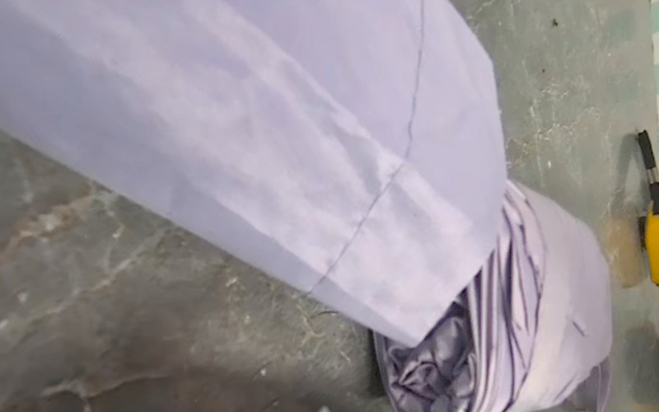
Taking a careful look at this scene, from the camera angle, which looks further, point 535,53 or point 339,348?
point 535,53

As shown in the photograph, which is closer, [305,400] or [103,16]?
[103,16]

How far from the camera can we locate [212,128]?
0.083 metres

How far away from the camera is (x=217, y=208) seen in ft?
0.292

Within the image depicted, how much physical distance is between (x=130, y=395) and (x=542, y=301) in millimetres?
106

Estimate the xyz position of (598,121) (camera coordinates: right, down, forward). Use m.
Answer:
(0.174, -0.049, 0.380)

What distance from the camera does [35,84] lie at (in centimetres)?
6.9

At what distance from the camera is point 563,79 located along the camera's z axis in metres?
0.323

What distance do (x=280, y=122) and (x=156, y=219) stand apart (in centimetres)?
3.1

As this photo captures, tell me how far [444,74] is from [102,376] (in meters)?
0.090

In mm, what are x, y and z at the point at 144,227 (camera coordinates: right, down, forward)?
(-34, 4, 99)

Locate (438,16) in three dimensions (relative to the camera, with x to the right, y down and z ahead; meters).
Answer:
(0.024, -0.039, 0.131)

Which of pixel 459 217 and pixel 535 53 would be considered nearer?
pixel 459 217

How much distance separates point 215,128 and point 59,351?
4.1 cm

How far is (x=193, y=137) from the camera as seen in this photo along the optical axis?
82 millimetres

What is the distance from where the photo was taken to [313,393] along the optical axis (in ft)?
0.426

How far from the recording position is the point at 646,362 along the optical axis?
1.436 ft

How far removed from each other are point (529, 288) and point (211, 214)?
0.088m

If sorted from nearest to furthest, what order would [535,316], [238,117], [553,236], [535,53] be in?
[238,117] < [535,316] < [553,236] < [535,53]

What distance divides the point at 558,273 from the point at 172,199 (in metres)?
0.118

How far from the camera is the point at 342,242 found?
4.13 inches

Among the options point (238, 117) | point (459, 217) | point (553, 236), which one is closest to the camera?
point (238, 117)

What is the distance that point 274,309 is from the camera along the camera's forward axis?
0.123 m
